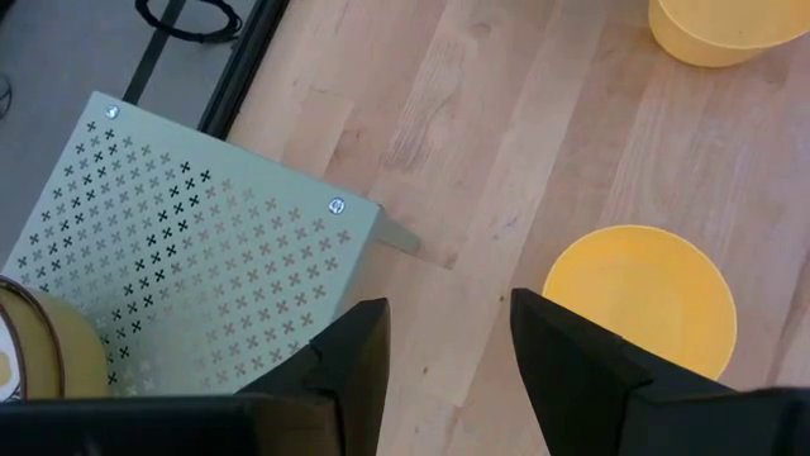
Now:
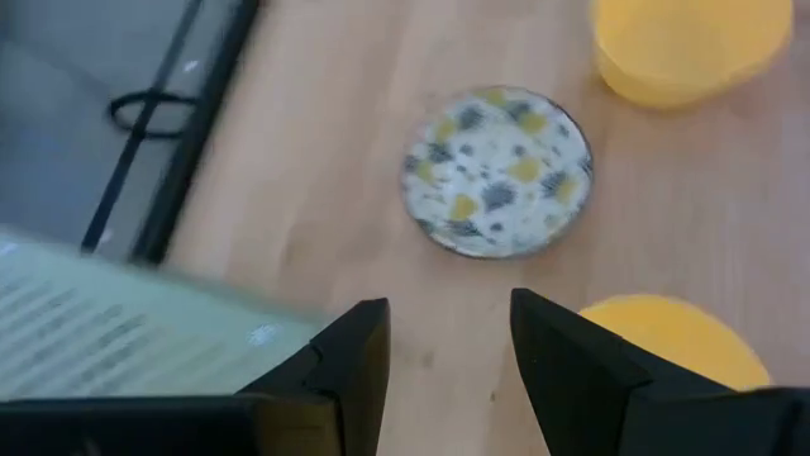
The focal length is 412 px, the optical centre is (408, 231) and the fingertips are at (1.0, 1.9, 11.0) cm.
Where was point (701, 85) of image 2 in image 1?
[743, 53]
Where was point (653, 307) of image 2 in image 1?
[647, 238]
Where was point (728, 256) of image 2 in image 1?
[727, 204]
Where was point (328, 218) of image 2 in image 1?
[374, 130]
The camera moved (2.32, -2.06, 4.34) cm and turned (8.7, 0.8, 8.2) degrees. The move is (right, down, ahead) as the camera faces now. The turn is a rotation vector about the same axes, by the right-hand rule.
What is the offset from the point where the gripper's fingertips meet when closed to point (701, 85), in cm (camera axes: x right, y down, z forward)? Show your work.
Match in image 1: (743, 53)
Lens distortion: small
With the camera's turn undone = (743, 53) rotated by (-8.7, -0.8, -8.2) degrees = (692, 83)
Shift in x = 692 − 701 = -9 px, too small to triangulate
Depth by eye ≈ 26.6 cm
Right of the camera ≈ 19.2 cm
Down from the camera ≈ -9.6 cm
Offset = (right, down, depth) − fingertips = (19.2, -9.6, 26.6) − (1.0, 1.9, 11.0) = (18.2, -11.5, 15.6) cm
Between the fingers? no
